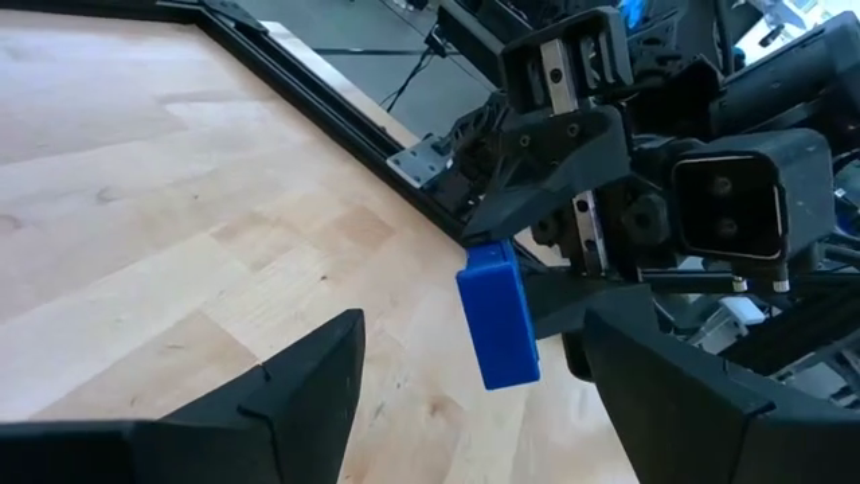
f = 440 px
vertical error from the gripper axis to the blue charger block at pixel (488,280), wrist view: Up 0.009 metres
forward gripper travel left to the blue charger block at pixel (488,280): 0.006 metres
the blue charger block at pixel (488,280) left-right offset from the jaws: Right 0.004 metres
